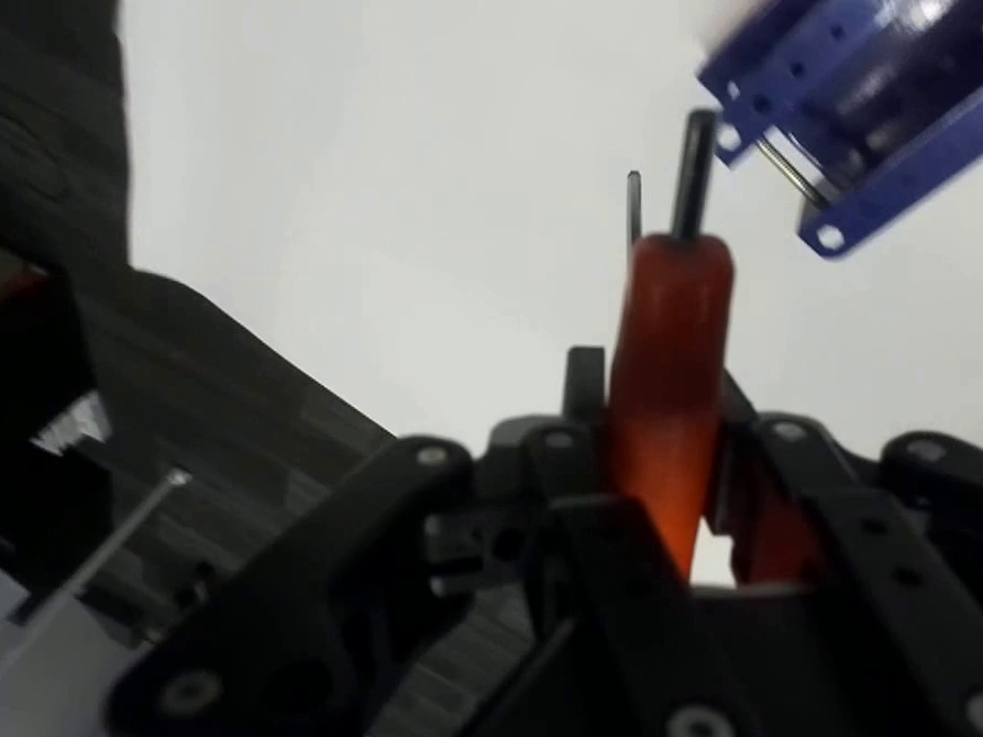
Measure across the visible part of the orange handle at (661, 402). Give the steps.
Physical size ≈ 1.9 cm
Edges: (610, 398), (720, 408)
Size in pixels = √((720 − 610)² + (408 − 398)²) = 110 px
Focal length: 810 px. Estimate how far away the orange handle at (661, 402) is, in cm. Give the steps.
Depth = focal length × physical size / size in pixels = 810 × 1.9 / 110 = 14.0 cm
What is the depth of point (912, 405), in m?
0.50
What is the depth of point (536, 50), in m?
0.48
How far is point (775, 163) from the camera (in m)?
0.45
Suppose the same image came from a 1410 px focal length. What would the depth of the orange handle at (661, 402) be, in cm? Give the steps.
Depth = focal length × physical size / size in pixels = 1410 × 1.9 / 110 = 24.4 cm
